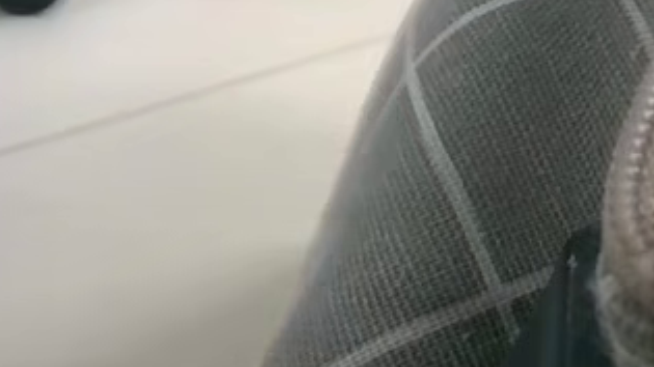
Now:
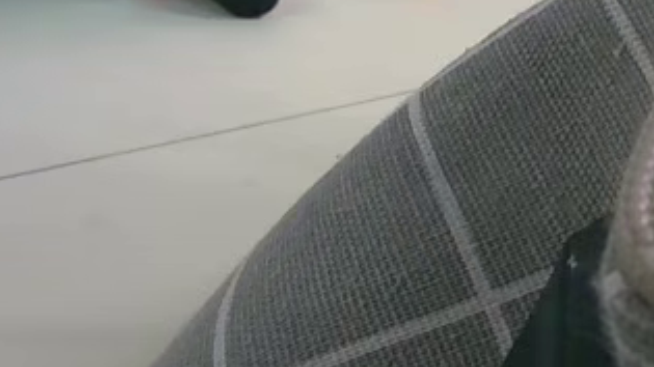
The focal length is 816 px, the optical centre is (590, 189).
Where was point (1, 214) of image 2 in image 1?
out of view
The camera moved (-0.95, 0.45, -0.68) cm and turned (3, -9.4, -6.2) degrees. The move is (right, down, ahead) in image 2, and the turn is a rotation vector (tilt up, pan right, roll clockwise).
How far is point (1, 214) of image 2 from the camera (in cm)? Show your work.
In image 1: out of view, so can't triangulate
Depth ≈ 24.6 cm
